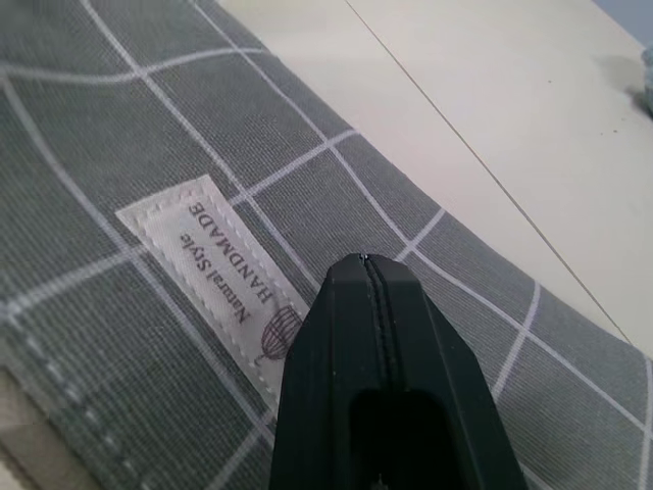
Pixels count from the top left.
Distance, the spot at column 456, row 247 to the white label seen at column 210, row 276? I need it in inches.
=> 3.0in
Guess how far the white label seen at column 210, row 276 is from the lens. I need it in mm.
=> 89mm
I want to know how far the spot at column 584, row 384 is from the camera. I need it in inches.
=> 4.4in
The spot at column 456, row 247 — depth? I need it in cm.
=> 12.6cm
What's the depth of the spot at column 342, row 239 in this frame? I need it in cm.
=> 10.9cm
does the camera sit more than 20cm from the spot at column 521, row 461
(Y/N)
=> N
